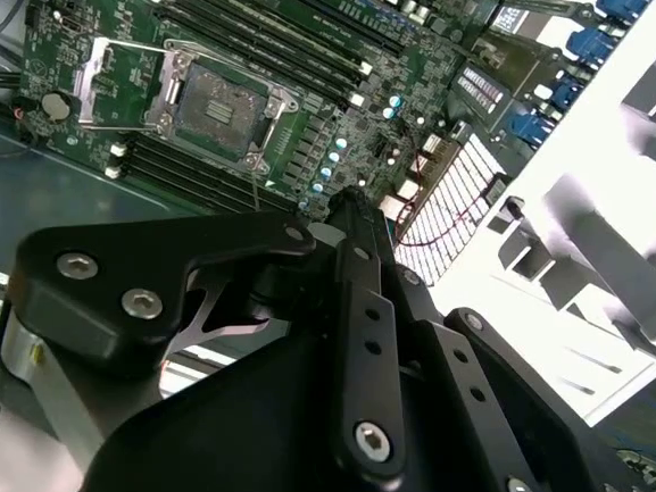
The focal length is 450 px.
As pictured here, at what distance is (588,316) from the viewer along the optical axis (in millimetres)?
449

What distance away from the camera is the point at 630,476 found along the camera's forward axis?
8.8cm

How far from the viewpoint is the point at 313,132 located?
0.339m

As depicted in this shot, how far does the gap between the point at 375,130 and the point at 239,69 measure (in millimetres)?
109

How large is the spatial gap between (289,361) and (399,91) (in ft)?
0.937

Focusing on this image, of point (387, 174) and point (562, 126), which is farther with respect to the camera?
point (387, 174)

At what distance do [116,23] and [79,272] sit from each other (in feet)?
0.995

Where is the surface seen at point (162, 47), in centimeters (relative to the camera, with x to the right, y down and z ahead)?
(-11.8, -14.1, 31.7)

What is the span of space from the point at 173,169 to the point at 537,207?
0.307m

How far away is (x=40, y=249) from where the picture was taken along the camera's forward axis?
0.075 meters

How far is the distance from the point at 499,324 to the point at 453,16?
11.79 inches

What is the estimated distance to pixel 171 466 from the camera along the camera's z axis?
56 millimetres

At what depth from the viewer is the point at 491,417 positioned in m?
0.081

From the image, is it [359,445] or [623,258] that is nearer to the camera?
[359,445]

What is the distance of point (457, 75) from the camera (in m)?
0.316

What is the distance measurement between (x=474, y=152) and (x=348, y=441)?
0.256 meters

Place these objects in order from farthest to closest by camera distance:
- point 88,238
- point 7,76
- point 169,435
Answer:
point 7,76
point 88,238
point 169,435

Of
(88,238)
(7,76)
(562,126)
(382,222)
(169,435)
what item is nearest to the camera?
(169,435)

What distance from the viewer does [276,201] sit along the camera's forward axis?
37.5 centimetres

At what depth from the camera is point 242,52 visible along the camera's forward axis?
0.316 metres

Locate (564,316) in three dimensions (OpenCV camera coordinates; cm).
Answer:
(24.1, 7.2, 45.6)

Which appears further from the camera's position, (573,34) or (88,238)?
(573,34)

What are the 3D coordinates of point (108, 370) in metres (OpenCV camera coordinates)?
(-0.036, 0.020, 0.072)
